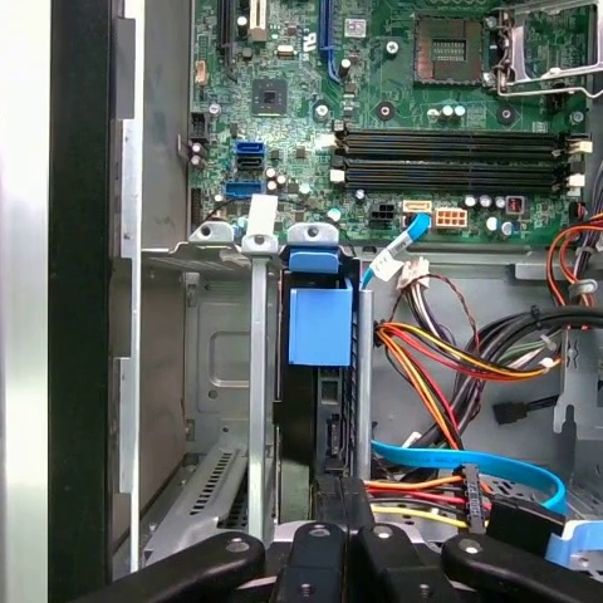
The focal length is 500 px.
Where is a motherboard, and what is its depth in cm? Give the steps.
Position in the image: (354, 109)
Edge pixels: (191, 120), (584, 123)
Size in pixels = sqrt((584 - 191)^2 + (123 - 120)^2) = 393 px
Actual size ≈ 24.2 cm
Depth = focal length * actual size / size in pixels = 500 * 24.2 / 393 = 30.8 cm
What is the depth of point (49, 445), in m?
0.155
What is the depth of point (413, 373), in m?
0.255
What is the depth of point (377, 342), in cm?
28.9
